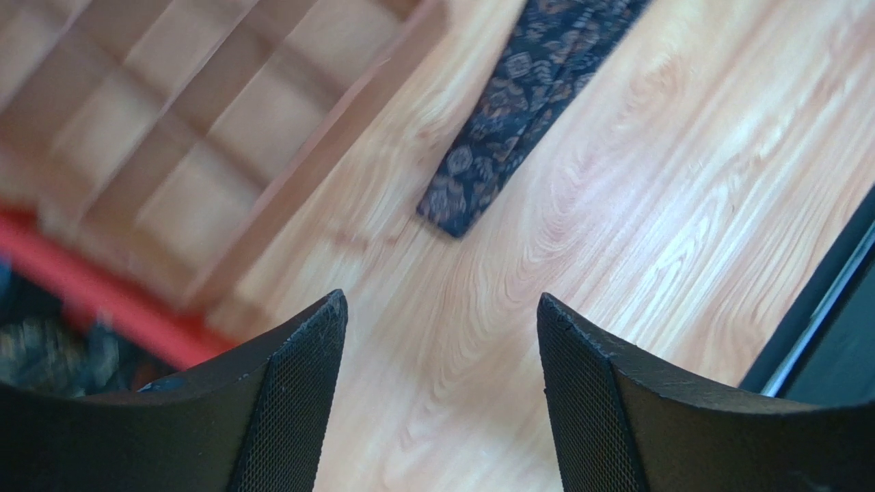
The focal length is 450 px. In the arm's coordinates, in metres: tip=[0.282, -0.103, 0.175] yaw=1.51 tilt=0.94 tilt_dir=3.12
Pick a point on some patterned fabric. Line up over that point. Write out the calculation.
Patterned fabric: at (569, 31)
Going straight down, the gripper lands at: (454, 291)
Offset right in the image: about 0.080 m
Offset up in the image: about 0.185 m
Image right, in the arm's axes = (cos(yaw), sin(yaw)) = (cos(1.51), sin(1.51)) = (0.061, 0.998)
Image up, in the arm's axes = (-sin(yaw), cos(yaw)) = (-0.998, 0.061)
Move = offset right * image right + offset up * image up = 0.080 * (0.061, 0.998) + 0.185 * (-0.998, 0.061) = (-0.180, 0.091) m
New position = tip + move = (0.282, -0.103) + (-0.180, 0.091) = (0.102, -0.012) m
Length of the move = sqrt((-0.180)^2 + 0.091^2) = 0.202 m
Lined up to begin with (within 0.02 m)? 0.202 >= 0.02, so no
